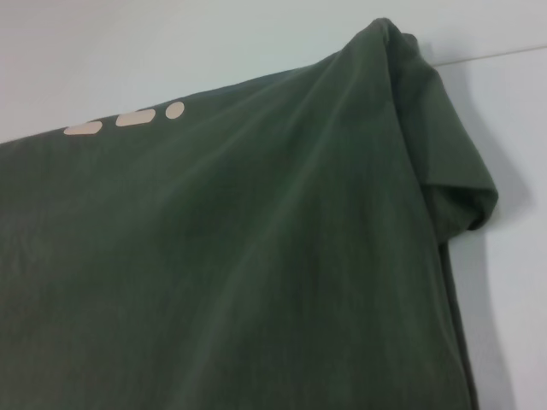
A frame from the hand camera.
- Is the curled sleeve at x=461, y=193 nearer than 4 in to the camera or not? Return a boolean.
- False
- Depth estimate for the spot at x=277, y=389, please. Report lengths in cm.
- 19.4 cm from the camera.
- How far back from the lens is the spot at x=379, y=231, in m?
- It's 0.221 m away.
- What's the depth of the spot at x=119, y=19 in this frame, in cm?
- 48.0 cm, roughly.
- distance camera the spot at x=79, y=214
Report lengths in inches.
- It's about 12.4 in away.
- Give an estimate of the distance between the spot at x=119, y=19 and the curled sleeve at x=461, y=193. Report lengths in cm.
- approx 37.6 cm
